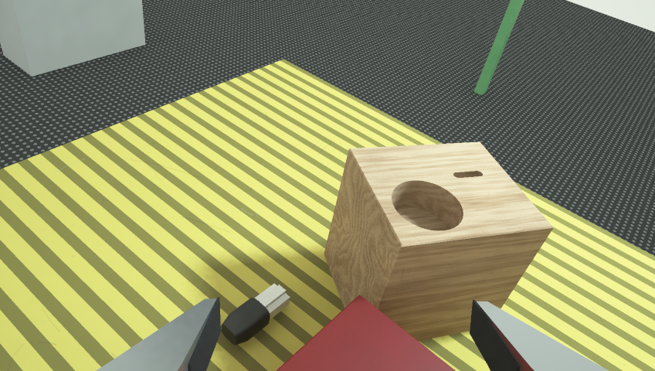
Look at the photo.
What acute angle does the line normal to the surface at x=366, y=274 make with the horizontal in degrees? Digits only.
0
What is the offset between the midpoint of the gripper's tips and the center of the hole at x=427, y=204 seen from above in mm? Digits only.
77
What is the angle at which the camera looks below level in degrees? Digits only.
40
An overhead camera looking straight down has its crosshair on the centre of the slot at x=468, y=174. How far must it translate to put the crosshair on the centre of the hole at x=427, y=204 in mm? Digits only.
36
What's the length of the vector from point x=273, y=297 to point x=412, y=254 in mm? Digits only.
81
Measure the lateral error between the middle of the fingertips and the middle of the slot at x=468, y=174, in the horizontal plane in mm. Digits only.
112
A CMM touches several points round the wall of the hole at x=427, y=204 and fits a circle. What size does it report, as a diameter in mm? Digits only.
32
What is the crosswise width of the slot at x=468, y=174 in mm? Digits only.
4
